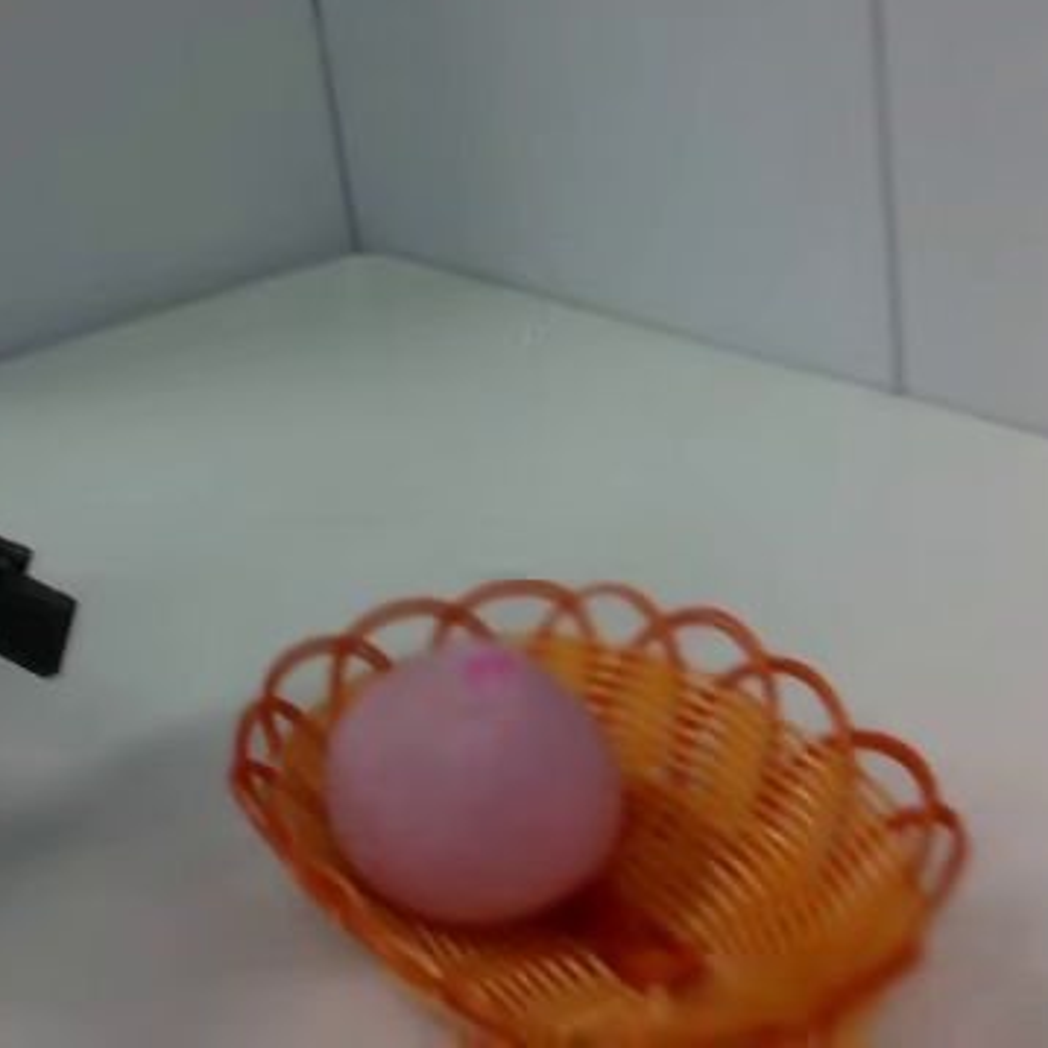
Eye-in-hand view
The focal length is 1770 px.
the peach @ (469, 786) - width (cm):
6.4
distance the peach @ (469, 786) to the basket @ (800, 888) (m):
0.072
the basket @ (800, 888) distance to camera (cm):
37.6
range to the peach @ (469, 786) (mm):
379
